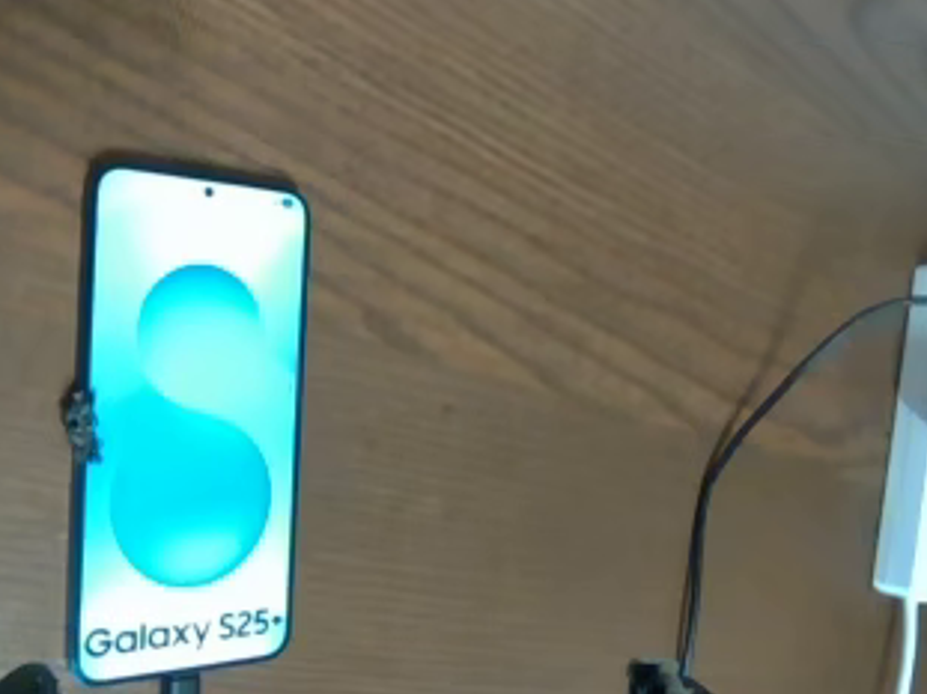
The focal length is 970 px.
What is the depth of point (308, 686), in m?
0.345
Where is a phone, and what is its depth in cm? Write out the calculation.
Position in the image: (192, 299)
Endpoints: (175, 672), (199, 166)
Size in pixels = sqrt((199 - 175)^2 + (672 - 166)^2) = 507 px
Physical size ≈ 15.9 cm
Distance from the camera = focal length * physical size / size in pixels = 970 * 15.9 / 507 = 30.4 cm
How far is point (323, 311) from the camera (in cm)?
34.1
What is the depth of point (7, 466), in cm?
28.0
